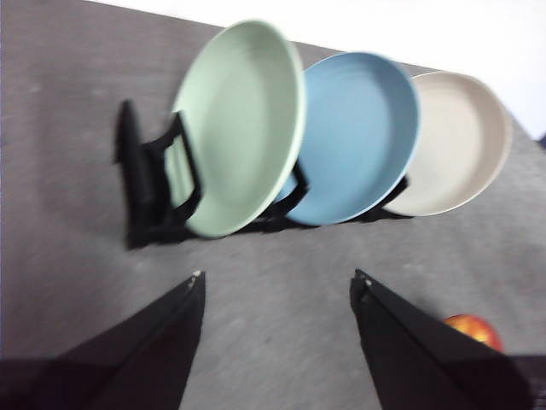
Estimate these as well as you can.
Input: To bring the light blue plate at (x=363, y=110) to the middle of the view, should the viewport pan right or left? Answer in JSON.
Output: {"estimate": "right"}
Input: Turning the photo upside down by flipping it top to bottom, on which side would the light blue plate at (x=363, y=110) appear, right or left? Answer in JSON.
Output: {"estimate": "right"}
